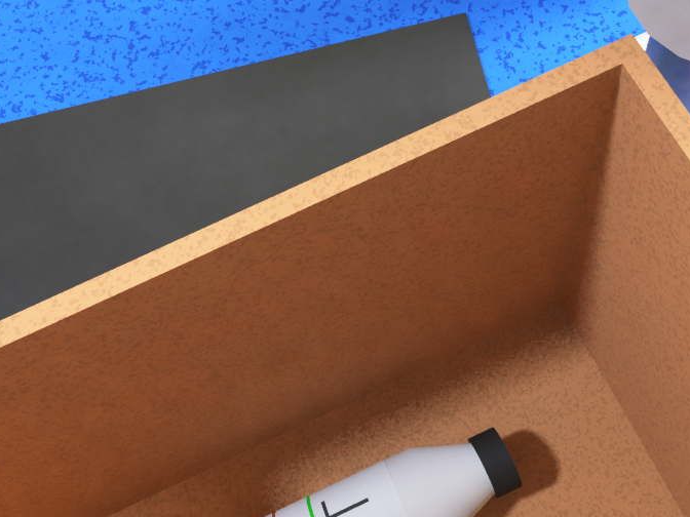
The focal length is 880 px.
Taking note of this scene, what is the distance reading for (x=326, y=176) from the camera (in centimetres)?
25.9

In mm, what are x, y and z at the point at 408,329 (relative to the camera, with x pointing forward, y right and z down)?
(391, 28, 32)

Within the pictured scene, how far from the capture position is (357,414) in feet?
1.480

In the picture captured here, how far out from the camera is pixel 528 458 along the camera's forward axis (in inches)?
16.96

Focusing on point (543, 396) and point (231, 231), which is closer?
point (231, 231)

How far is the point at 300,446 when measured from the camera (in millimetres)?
449

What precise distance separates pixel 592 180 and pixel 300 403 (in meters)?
0.177

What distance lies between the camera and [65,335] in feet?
0.863

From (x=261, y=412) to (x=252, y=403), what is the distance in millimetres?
19

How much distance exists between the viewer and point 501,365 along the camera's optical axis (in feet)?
1.476

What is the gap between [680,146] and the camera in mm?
247

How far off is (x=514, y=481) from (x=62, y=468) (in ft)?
0.644

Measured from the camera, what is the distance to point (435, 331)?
411mm

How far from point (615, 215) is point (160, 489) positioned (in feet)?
0.874

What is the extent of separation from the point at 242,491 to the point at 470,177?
0.770ft

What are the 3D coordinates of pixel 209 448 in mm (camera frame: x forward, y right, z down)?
(422, -64, 91)

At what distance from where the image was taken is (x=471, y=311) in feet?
1.334

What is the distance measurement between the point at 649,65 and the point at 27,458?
10.23 inches

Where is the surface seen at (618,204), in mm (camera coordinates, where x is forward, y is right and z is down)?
(313, 98, -19)
